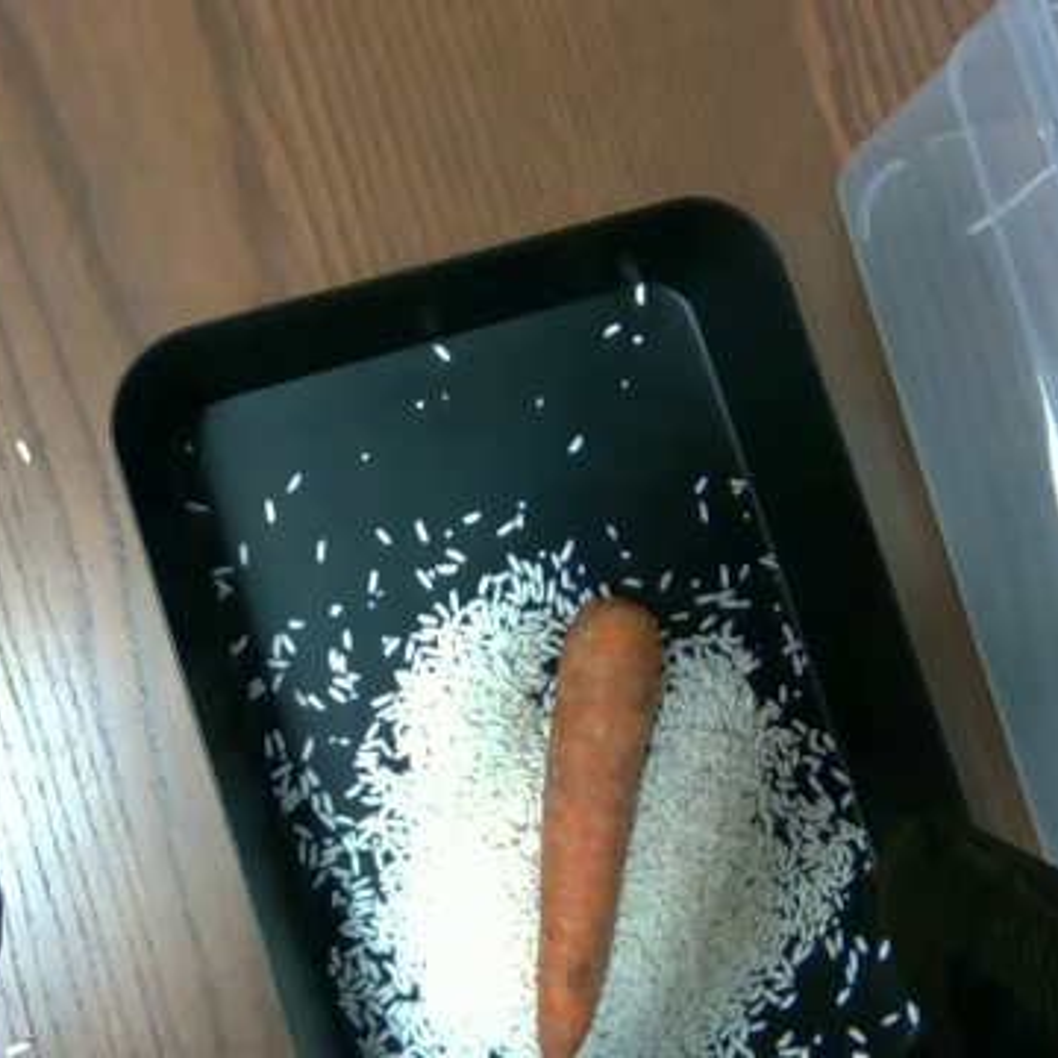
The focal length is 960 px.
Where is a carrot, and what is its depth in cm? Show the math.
Position in the image: (612, 648)
Edge pixels: (546, 823), (630, 835)
Size in pixels = √((630 − 546)² + (835 − 823)²) = 85 px
Real size ≈ 2.4 cm
Distance = focal length × real size / size in pixels = 960 × 2.4 / 85 = 27.1 cm
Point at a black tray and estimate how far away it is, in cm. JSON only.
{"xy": [304, 383], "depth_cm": 28.1}
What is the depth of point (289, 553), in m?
0.276
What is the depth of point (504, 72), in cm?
30.0
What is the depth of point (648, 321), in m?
0.296
